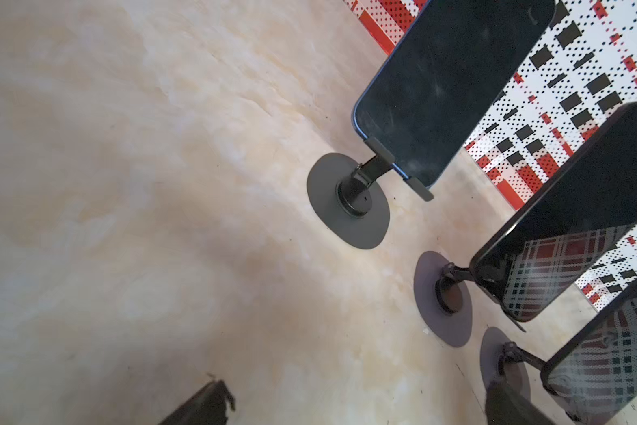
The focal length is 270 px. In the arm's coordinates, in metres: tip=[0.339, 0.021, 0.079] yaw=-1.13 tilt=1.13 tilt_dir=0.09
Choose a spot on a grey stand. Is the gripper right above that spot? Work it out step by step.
Grey stand: pixel (452, 327)
Where the gripper would land: (273, 407)
Error right in the image ≈ 0.161 m
Error up in the image ≈ 0.063 m
Image right, in the arm's axes = (cos(yaw), sin(yaw)) = (cos(-1.13), sin(-1.13)) = (0.427, -0.904)
Image up, in the arm's axes = (-sin(yaw), cos(yaw)) = (0.904, 0.427)
Move = error right · image right + error up · image up = 0.161 · (0.427, -0.904) + 0.063 · (0.904, 0.427) = (0.126, -0.119) m
New position = tip + move = (0.339, 0.021) + (0.126, -0.119) = (0.465, -0.098) m
Distance to move = √(0.126² + (-0.119)²) = 0.173 m
Lined up (within 0.02 m)? 0.173 ≥ 0.02, so no
